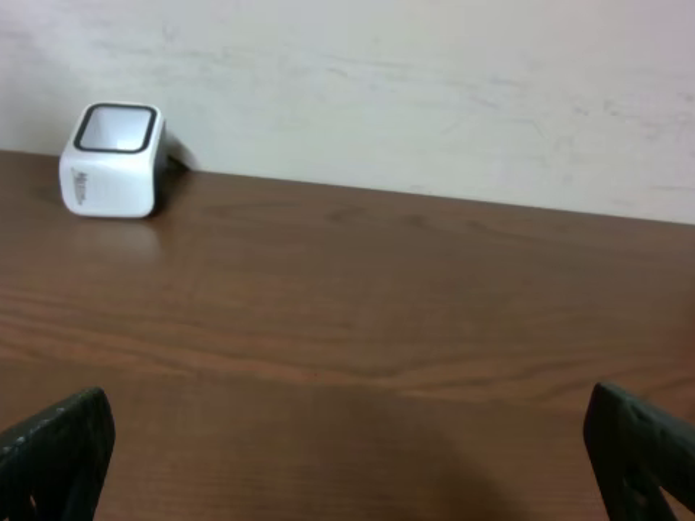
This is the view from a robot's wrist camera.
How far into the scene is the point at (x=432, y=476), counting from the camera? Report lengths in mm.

270

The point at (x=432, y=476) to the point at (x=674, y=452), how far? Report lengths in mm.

220

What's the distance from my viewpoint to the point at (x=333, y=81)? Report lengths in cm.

54.7

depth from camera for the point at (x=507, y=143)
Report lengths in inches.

23.0

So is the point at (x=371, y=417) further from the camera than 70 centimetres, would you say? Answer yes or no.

no

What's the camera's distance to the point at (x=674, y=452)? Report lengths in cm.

7.2

